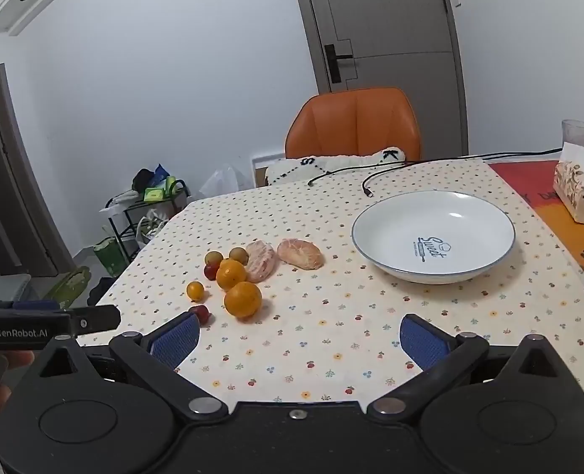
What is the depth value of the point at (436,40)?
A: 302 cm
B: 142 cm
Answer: B
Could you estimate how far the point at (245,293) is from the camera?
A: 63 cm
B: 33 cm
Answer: B
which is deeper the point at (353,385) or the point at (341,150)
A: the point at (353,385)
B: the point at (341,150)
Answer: B
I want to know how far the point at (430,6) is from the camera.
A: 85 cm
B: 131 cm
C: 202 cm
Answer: B
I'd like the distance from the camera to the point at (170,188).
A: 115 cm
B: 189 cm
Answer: B
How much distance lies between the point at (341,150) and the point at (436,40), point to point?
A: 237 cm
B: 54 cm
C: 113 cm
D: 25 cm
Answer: C
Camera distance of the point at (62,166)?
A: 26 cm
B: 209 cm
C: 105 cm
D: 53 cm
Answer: B
